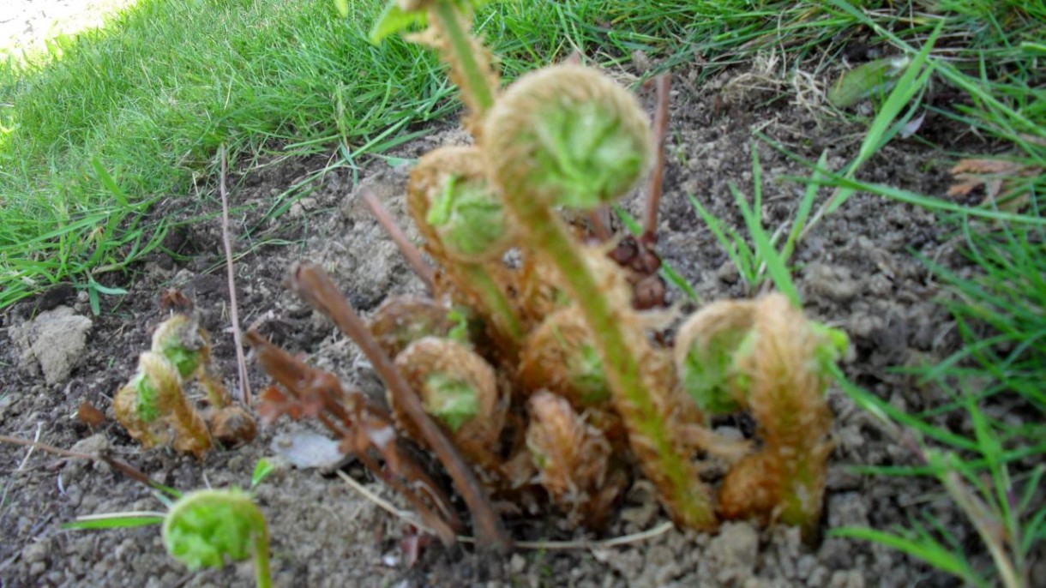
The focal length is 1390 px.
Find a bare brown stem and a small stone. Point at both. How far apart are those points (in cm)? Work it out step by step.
Bare brown stem: pixel (403, 398), depth ≈ 44.2 cm
Small stone: pixel (55, 342), depth ≈ 68.1 cm
Offset across the image ≈ 19.2 cm
Depth offset = 68.1 − 44.2 = 23.9 cm
Total distance = √(offset across the image² + depth offset²) = √(19.2² + 23.9²) = 30.7 cm
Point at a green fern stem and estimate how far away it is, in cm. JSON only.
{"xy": [617, 360], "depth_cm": 40.3}
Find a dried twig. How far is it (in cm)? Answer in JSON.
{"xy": [521, 545], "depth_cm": 47.7}
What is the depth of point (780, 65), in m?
0.664
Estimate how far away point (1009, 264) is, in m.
0.474
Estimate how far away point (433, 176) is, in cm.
44.2
